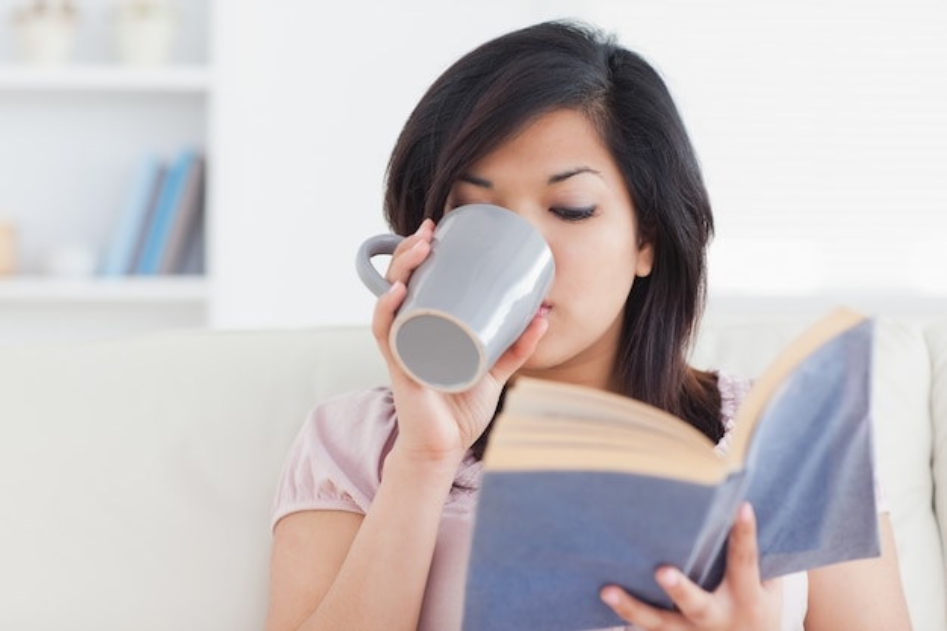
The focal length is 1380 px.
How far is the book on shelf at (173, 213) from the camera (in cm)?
337.3
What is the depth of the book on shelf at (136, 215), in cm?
337.1
